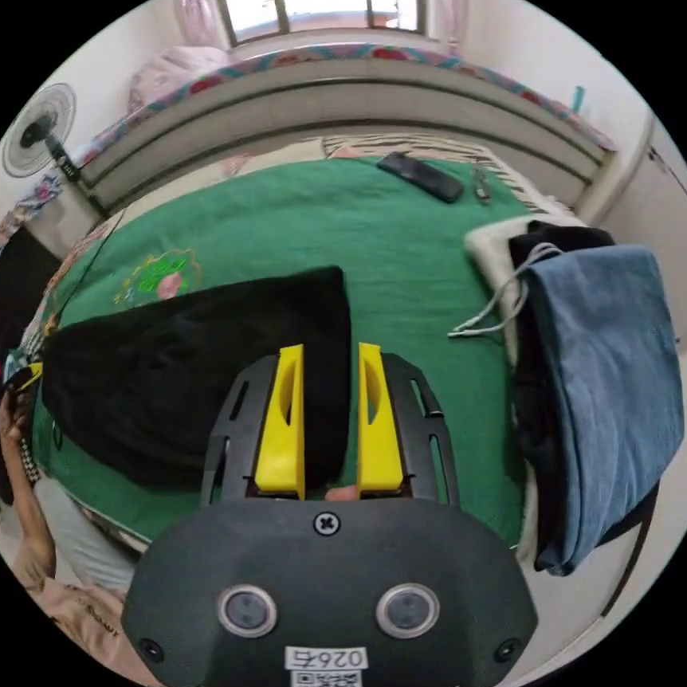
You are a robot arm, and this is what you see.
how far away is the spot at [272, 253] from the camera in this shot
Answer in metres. Looks like 0.39 metres.
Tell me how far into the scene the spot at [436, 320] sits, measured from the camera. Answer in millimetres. About 328 millimetres.
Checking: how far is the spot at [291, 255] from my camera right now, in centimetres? The depth is 38 centimetres.
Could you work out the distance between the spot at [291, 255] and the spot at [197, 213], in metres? The distance is about 0.35 metres.
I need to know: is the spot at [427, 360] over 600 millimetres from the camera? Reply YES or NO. NO.
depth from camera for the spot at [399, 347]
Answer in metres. The camera is 0.32 metres from the spot at [399, 347].
